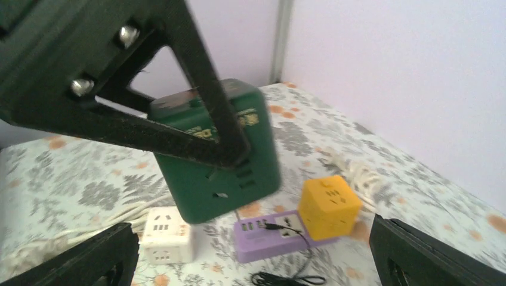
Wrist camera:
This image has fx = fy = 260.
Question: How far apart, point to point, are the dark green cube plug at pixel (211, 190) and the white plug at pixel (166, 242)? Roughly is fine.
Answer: Roughly 0.22 m.

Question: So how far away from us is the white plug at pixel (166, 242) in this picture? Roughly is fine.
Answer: Roughly 0.30 m from the viewpoint.

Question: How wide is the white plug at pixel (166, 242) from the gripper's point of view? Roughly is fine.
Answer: I'd say 0.06 m.

